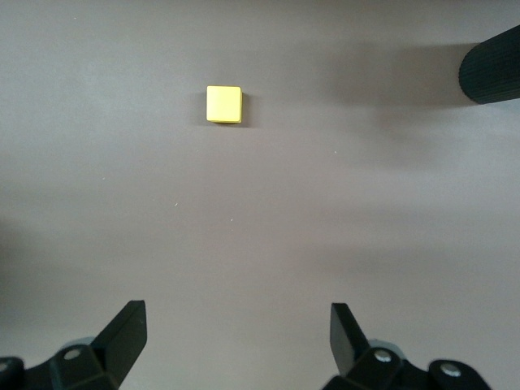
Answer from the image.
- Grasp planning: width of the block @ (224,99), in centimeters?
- 5.1 cm.
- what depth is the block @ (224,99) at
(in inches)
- 18.2 in.
